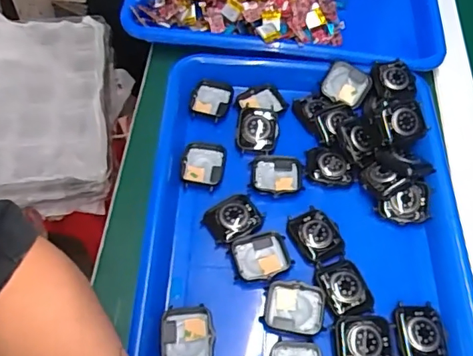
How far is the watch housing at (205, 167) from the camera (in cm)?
44.8
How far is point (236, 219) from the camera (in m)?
0.414
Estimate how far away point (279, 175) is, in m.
0.438
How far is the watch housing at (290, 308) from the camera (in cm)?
37.3
